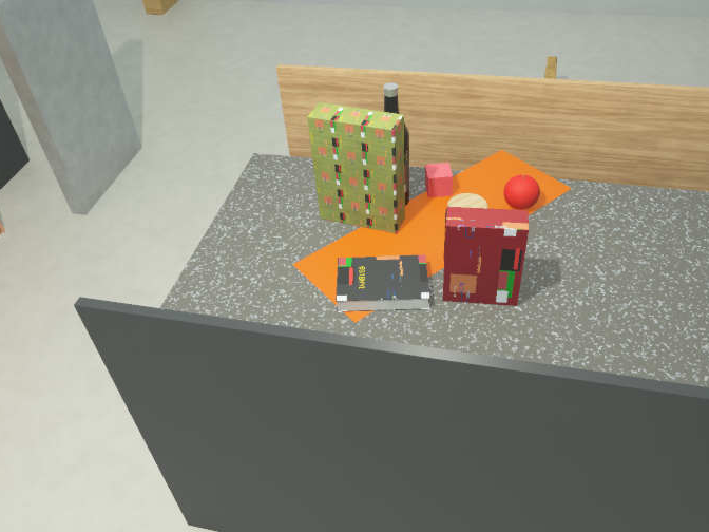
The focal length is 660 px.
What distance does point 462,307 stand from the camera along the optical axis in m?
1.33

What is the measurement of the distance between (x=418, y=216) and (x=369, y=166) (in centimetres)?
21.0

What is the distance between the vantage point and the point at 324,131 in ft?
4.53

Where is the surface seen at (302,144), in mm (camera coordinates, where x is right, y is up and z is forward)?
(-164, 383, 2065)

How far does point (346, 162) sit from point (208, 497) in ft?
2.74

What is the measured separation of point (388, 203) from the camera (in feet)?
4.75

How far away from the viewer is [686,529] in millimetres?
1139

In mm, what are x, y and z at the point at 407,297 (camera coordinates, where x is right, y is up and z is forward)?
(106, -62, 1311)

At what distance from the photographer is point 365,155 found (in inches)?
54.44

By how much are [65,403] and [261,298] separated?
964mm

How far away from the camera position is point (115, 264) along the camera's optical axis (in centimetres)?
242.4

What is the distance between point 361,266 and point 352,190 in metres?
0.19

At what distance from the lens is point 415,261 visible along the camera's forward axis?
1385 millimetres

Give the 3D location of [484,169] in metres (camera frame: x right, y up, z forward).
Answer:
(0.329, 0.244, 1.661)

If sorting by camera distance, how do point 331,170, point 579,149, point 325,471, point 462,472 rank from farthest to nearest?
point 579,149 → point 331,170 → point 325,471 → point 462,472

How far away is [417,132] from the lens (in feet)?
6.36

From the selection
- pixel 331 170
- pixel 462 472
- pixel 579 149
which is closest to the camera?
pixel 462 472

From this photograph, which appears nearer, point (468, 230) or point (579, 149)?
point (468, 230)

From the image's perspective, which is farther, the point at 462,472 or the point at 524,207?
the point at 524,207

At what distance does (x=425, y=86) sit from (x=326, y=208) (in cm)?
54.1

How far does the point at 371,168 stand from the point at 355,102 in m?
0.59

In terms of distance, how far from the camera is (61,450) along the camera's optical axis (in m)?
1.86

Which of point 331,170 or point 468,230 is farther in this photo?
point 331,170
